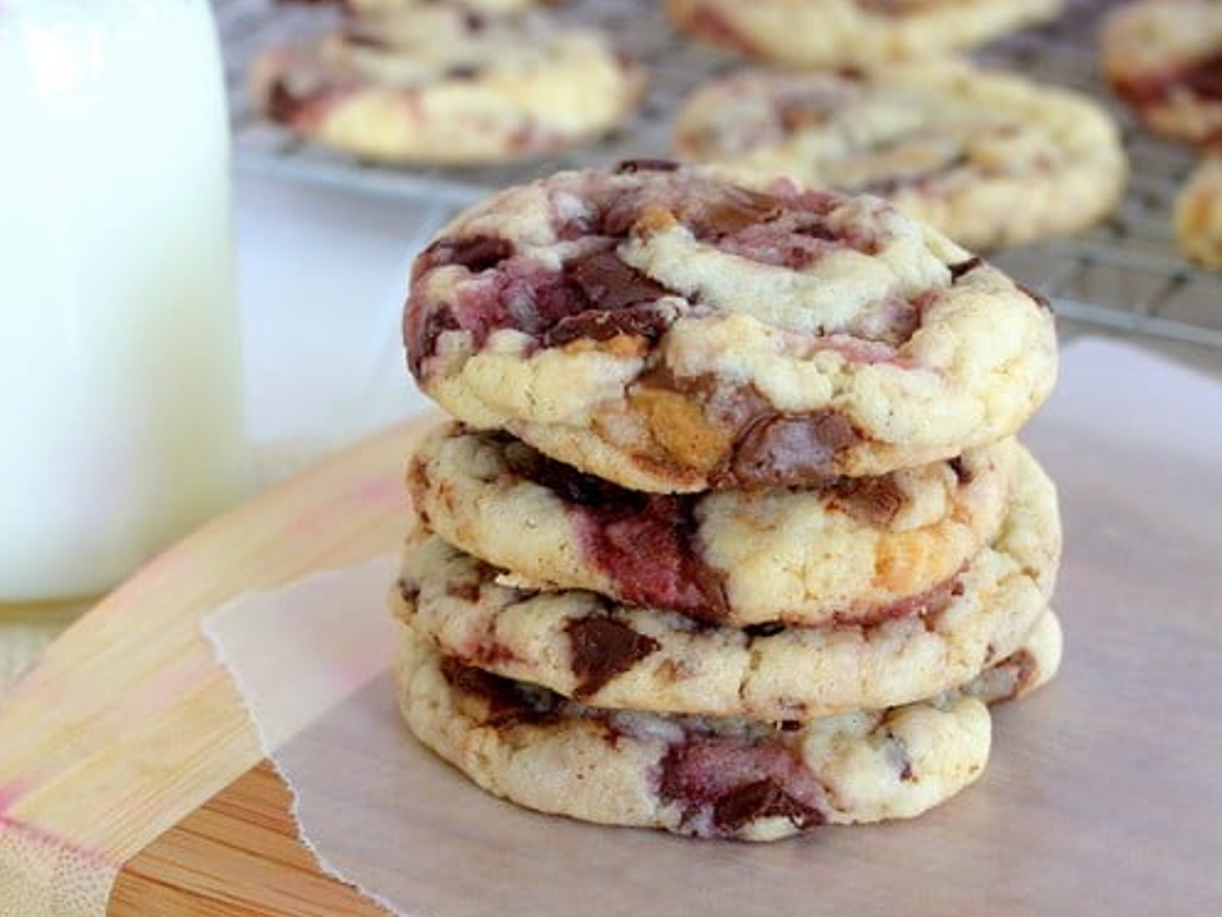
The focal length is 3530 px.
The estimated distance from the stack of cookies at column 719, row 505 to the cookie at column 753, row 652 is 0.017 m.
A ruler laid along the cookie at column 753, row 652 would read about 0.070 m.
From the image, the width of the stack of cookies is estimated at 0.083 m.
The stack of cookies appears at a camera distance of 0.394 m.
